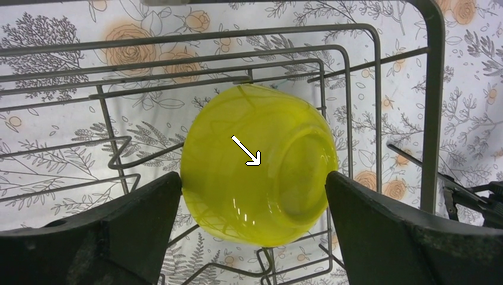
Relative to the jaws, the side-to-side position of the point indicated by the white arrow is 0.3 cm to the right.
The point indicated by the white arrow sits 13.5 cm from the camera.
